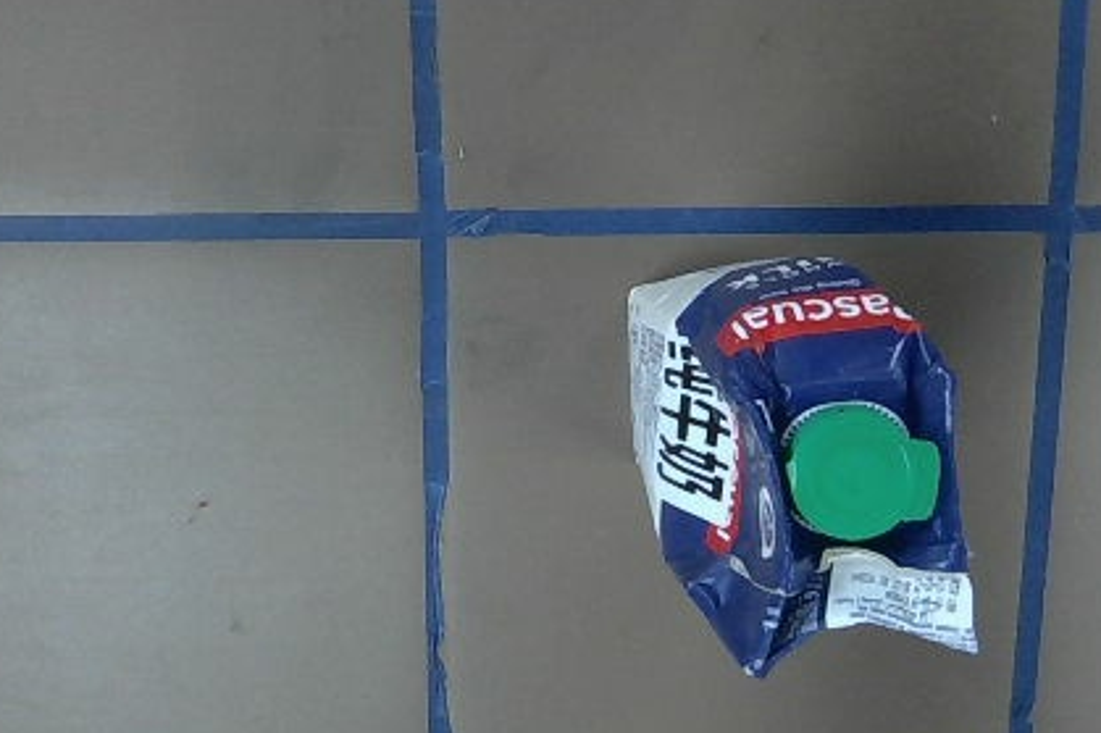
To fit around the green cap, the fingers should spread 3.5 centimeters.
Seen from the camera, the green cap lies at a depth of 28.4 centimeters.
